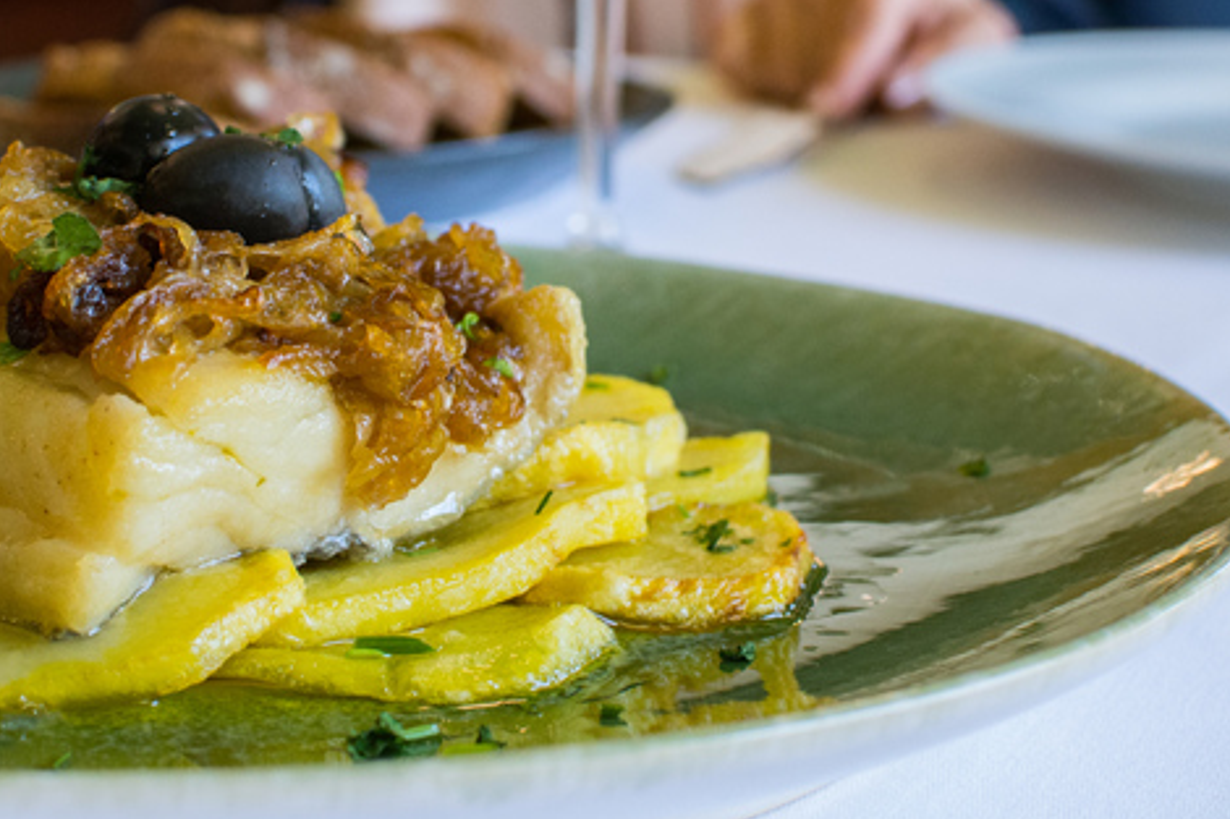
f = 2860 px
So how far away from us is the black olive located at (247, 187) in this picture? Give it in inches. Reply in plain English. Answer: The scene depth at the black olive located at (247, 187) is 15.7 inches.
How far is the yellow potato slice located at (22, 658) located from the spot at (833, 417)? Give it in inches. Reply in plain English. Answer: Taking depth into account, the yellow potato slice located at (22, 658) and the spot at (833, 417) are 6.0 inches apart.
which of the yellow potato slice located at (22, 658) and the spot at (833, 417) does the camera see from farther away
Reply in plain English. Answer: Of the yellow potato slice located at (22, 658) and the spot at (833, 417), the camera is farther from the spot at (833, 417).
Camera distance of the cod fish fillet located at (87, 459)? Give it in inches. Reply in plain English. Answer: Looking through the camera, the cod fish fillet located at (87, 459) is about 14.8 inches away.
In this image, which is closer: the spot at (1027, 354) or the spot at (365, 467)? Reply in plain English. Answer: From the camera's viewpoint, the closer of the spot at (1027, 354) and the spot at (365, 467) is the spot at (365, 467).
What depth does the camera see the spot at (310, 276) at? Give it in inches. Reply in plain English. Answer: The spot at (310, 276) appears at a camera distance of 15.7 inches.
